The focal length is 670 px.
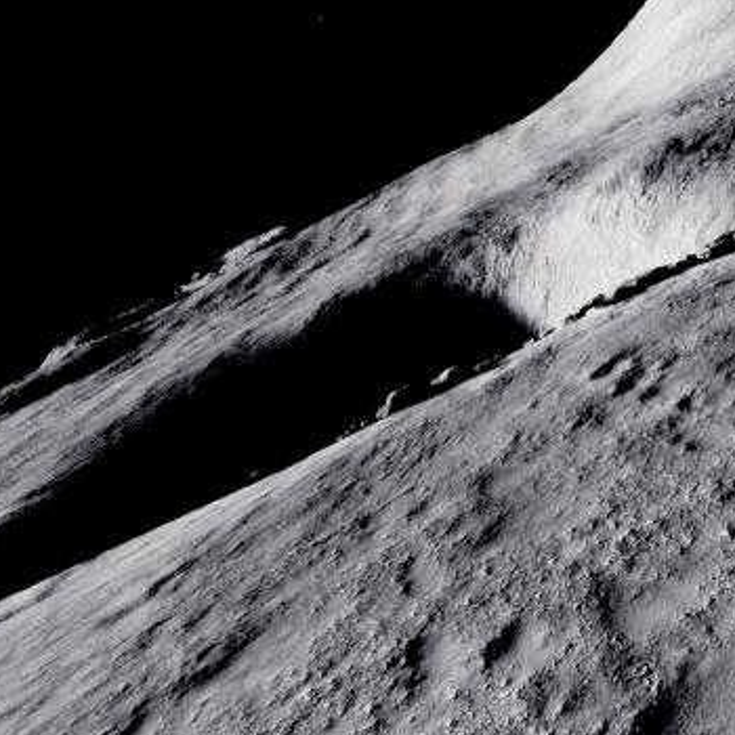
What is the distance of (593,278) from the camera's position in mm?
76585

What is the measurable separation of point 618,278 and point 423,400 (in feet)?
198

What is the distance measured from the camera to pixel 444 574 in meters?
8.49

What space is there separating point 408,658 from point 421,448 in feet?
21.6

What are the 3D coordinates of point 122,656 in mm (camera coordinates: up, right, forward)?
(-4842, -4091, 10468)

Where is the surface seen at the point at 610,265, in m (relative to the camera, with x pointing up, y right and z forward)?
(10.14, 25.73, 75.23)

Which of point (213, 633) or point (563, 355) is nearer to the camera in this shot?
point (213, 633)

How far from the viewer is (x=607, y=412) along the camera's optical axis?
11.0m

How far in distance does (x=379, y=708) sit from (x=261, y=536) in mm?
6676

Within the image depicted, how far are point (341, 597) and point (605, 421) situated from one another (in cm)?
504

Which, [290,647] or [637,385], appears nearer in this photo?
[290,647]

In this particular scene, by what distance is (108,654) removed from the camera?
1081cm

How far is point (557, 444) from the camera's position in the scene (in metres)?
10.8

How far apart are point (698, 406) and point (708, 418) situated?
0.53 meters

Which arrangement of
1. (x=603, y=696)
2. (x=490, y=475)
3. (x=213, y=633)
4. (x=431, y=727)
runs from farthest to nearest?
1. (x=490, y=475)
2. (x=213, y=633)
3. (x=431, y=727)
4. (x=603, y=696)

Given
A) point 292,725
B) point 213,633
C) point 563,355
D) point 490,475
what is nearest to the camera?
point 292,725

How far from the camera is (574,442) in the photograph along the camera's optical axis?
34.6 ft

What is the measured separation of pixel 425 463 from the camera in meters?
12.6

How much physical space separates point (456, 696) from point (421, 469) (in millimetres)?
6297

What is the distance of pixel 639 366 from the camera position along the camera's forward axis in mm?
12343

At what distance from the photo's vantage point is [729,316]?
41.7 ft

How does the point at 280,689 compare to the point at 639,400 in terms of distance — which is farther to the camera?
the point at 639,400

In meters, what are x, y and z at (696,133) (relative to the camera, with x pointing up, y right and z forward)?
(25.10, 36.36, 81.05)
